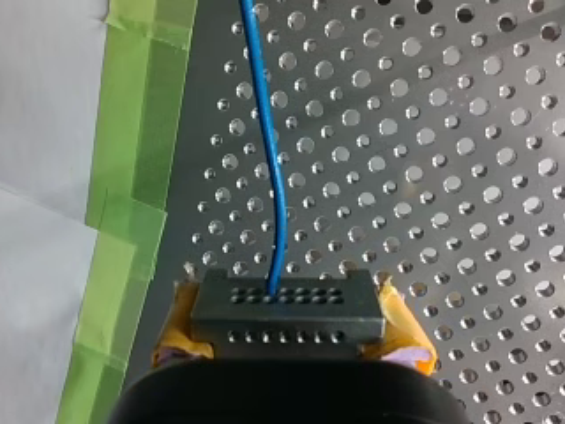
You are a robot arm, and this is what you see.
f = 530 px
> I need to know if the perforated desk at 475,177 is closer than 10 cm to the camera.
No.
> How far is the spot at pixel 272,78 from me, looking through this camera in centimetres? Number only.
28.7
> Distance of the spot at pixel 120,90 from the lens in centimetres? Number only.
30.7
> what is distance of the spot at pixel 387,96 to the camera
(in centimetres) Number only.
27.5
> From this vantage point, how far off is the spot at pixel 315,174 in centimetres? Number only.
29.2
